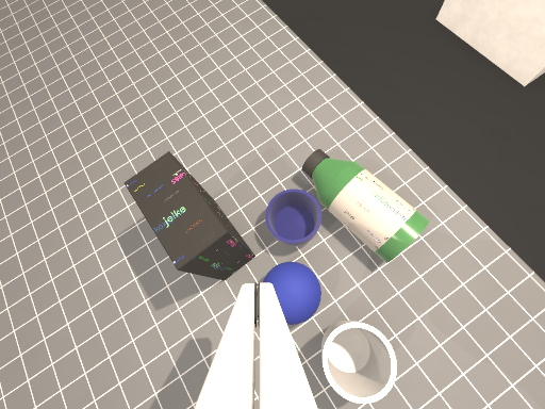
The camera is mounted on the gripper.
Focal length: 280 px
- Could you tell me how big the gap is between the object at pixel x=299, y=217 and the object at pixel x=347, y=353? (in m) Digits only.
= 0.08
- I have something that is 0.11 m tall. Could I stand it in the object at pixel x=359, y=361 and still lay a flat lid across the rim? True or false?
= false
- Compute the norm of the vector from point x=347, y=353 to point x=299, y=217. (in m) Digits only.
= 0.14
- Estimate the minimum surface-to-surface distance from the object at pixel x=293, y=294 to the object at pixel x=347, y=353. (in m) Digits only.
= 0.02
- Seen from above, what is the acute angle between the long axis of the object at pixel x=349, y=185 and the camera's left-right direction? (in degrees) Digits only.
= 47
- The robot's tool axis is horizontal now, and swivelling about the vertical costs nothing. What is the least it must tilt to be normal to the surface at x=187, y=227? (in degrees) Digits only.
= 90
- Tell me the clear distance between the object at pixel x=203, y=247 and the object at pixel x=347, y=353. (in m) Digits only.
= 0.10
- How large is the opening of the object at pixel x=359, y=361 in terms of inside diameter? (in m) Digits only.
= 0.05
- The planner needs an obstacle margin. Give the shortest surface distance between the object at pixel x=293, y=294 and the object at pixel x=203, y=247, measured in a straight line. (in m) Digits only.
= 0.03
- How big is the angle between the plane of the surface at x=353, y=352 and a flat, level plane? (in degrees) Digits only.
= 0
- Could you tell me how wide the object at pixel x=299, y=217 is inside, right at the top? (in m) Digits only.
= 0.05
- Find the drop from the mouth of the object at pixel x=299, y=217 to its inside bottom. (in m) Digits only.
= 0.03
